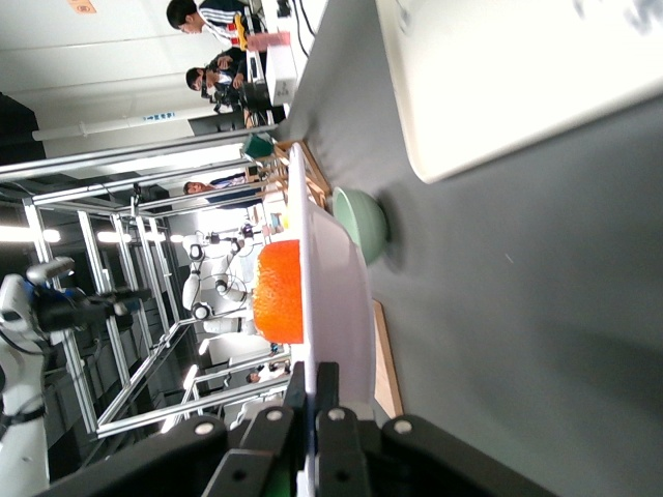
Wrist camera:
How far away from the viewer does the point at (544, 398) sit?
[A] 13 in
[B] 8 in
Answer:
A
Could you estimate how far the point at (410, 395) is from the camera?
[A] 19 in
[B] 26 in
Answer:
B
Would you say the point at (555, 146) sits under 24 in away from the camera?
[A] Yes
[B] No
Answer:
A
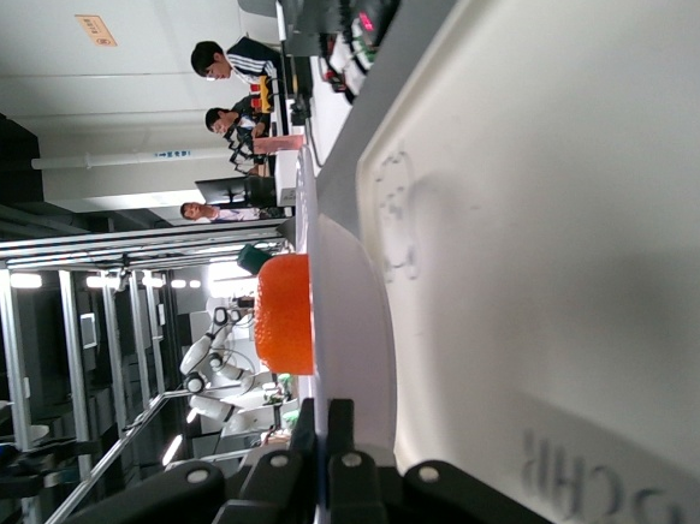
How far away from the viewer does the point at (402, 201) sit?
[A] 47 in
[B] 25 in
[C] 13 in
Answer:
C
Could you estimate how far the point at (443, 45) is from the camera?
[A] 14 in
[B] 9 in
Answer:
B
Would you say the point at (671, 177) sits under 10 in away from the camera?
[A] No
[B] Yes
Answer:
B
